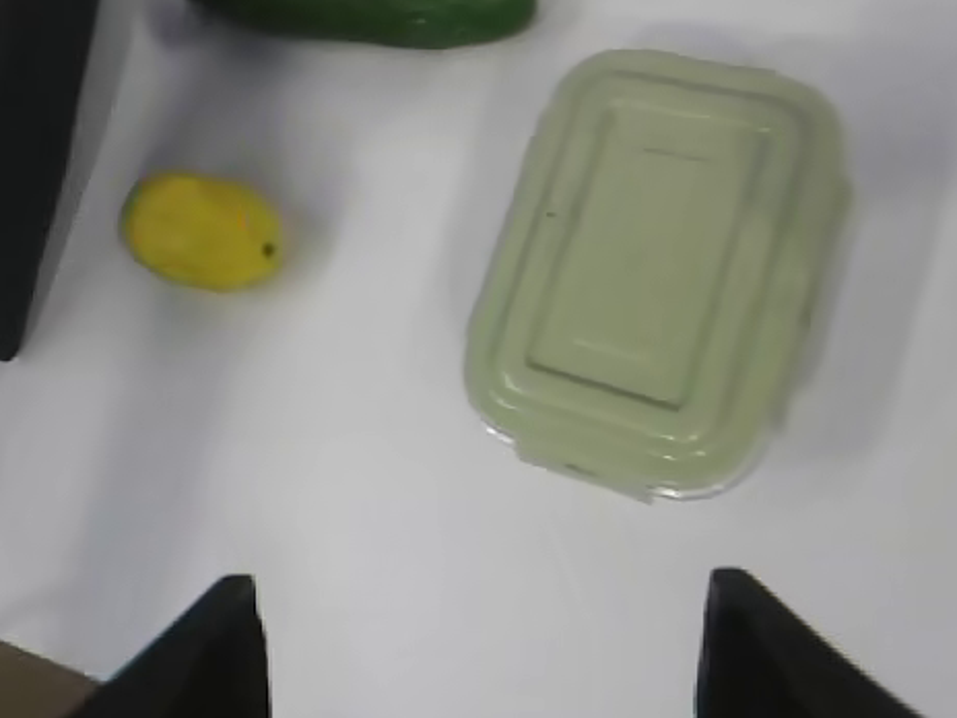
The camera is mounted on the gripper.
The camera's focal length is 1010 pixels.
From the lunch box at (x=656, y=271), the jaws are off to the left as seen in the photo.
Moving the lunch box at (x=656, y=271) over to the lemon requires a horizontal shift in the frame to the left.
